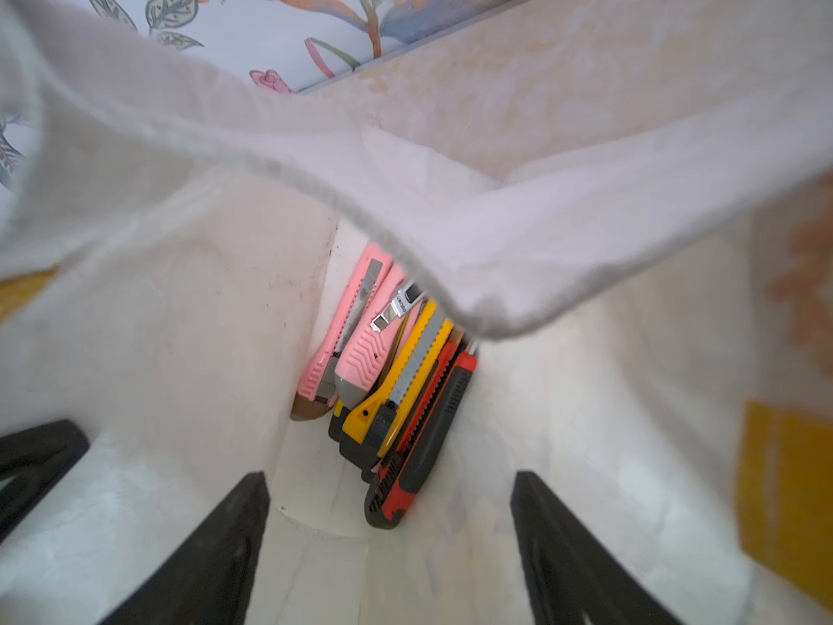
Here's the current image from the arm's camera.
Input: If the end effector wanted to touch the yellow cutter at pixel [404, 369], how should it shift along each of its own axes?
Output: right: 0.9 cm, down: 6.3 cm, forward: 13.9 cm
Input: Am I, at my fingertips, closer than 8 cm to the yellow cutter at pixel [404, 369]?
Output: no
